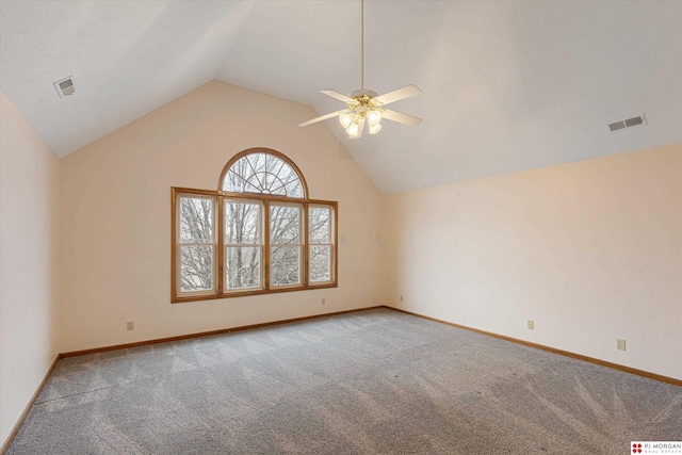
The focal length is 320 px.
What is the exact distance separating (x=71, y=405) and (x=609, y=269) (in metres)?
5.43

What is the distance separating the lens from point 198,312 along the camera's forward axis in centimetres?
462

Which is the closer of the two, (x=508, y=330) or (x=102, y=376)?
(x=102, y=376)

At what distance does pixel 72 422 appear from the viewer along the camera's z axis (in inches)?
96.8

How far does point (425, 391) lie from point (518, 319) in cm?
223

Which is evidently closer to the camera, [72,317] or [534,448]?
[534,448]

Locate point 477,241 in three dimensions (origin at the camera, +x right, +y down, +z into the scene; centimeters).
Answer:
(211, 21, 495)

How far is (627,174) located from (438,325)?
3189 millimetres

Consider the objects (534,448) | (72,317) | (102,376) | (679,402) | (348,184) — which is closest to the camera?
(534,448)

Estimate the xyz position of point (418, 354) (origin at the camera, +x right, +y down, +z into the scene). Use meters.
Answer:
(0.94, 1.54, 3.90)

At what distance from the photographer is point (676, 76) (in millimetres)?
2664

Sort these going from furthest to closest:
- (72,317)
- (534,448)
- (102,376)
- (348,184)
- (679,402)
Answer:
(348,184)
(72,317)
(102,376)
(679,402)
(534,448)

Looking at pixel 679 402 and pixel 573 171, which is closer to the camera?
pixel 679 402

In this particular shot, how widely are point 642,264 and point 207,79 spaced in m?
5.77

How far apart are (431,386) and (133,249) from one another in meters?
3.94

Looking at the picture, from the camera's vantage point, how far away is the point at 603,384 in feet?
10.1

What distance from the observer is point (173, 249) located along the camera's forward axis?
446 cm

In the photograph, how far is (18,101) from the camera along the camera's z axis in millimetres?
2283

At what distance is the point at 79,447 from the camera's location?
218cm

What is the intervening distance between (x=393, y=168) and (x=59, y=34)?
4.78 m

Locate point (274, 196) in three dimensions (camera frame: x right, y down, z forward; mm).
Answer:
(-1108, -514, 5340)

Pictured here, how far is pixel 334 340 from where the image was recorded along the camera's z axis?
4.44 meters

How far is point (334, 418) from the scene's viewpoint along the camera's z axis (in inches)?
98.4
